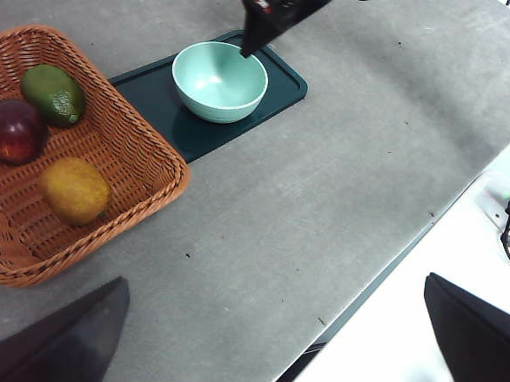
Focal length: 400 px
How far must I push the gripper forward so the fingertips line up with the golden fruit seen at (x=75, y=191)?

The golden fruit seen at (x=75, y=191) is 256 mm ahead.

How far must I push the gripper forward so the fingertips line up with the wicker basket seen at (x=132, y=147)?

The wicker basket seen at (x=132, y=147) is 330 mm ahead.

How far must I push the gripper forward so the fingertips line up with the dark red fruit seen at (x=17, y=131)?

The dark red fruit seen at (x=17, y=131) is 289 mm ahead.

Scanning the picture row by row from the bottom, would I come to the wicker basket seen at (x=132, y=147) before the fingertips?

No.

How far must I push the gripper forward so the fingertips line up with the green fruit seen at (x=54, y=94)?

The green fruit seen at (x=54, y=94) is 338 mm ahead.

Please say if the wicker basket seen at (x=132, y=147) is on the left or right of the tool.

The answer is left.

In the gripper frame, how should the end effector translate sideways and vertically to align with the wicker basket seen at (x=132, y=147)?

In the gripper's frame, pointing the fingers straight at the wicker basket seen at (x=132, y=147) calls for a shift of 164 mm left and 40 mm down.

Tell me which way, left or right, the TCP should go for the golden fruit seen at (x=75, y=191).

Looks like left.

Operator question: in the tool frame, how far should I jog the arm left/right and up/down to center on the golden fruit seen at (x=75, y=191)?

The alignment correction needed for the golden fruit seen at (x=75, y=191) in the gripper's frame is 196 mm left and 65 mm down.

